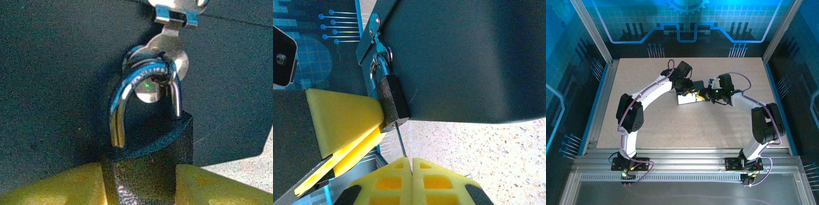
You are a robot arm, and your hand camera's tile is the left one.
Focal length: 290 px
Tool tip up/down in camera frame to the black padlock at (147, 151) ... up
